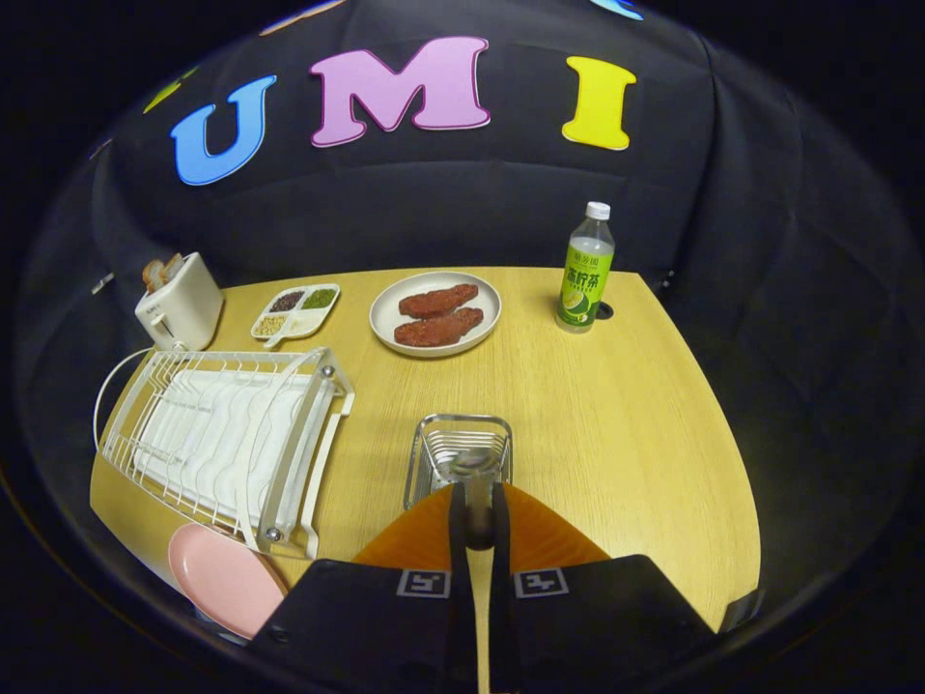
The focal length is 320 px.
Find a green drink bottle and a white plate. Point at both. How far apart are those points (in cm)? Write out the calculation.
Green drink bottle: pixel (592, 245), depth: about 34.9 cm
White plate: pixel (441, 278), depth: about 51.8 cm
Gap in the image plane: about 20.4 cm
Depth gap = 51.8 - 34.9 = 16.9 cm
Distance = sqrt(gap in the image plane^2 + depth gap^2) = sqrt(20.4^2 + 16.9^2) = 26.5 cm
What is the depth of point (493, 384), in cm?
38.6
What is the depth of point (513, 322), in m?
0.469
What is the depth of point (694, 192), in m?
0.550
